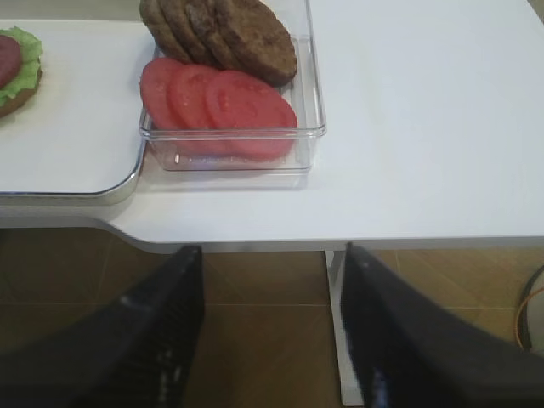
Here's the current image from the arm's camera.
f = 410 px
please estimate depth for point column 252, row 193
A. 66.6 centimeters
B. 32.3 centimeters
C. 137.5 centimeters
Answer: B
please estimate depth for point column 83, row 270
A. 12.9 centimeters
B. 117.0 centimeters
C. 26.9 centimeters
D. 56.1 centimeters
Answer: B
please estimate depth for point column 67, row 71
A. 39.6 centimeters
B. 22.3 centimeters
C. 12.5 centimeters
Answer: A
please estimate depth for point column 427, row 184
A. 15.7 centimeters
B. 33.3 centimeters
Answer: B
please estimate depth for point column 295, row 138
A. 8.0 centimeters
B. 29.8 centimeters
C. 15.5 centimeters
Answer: B
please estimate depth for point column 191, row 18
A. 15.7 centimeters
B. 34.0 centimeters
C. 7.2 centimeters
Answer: B
